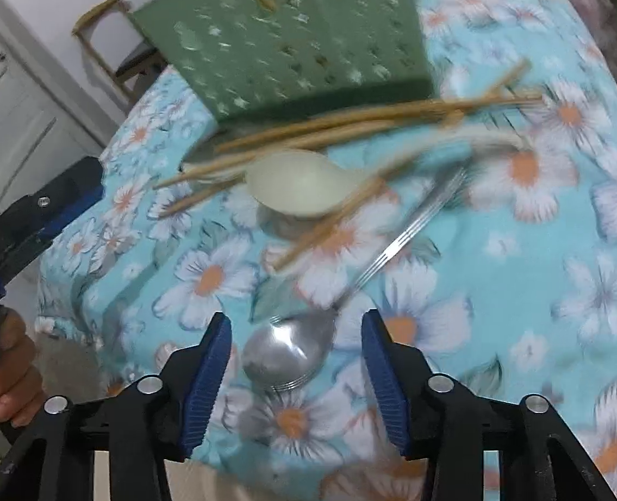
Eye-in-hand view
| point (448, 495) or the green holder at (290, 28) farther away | green holder at (290, 28) |
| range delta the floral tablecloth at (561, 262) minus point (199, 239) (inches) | -4 |
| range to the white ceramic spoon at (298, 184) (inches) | 8 |
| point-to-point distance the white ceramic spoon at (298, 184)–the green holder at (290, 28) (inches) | 4 |
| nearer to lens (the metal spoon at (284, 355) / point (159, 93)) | metal spoon at (284, 355) |
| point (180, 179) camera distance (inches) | 10 |
